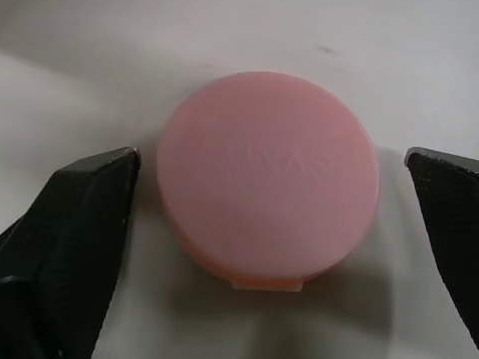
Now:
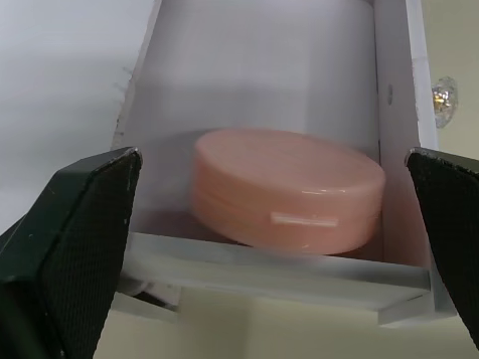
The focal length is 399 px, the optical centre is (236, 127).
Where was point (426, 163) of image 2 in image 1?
on the gripper
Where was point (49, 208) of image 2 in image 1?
on the gripper
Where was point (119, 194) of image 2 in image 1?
on the gripper
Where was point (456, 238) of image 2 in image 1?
on the gripper
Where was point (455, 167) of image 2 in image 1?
on the gripper
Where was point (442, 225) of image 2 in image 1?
on the gripper
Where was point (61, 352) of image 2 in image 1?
on the gripper
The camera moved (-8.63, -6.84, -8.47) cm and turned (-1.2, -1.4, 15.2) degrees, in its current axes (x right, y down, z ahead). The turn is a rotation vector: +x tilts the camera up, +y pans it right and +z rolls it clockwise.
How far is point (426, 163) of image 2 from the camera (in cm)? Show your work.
In image 1: it moves with the camera, so can't triangulate
Depth by eye ≈ 9.1 cm
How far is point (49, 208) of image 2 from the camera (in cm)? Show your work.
In image 1: it moves with the camera, so can't triangulate
Depth by eye ≈ 6.5 cm
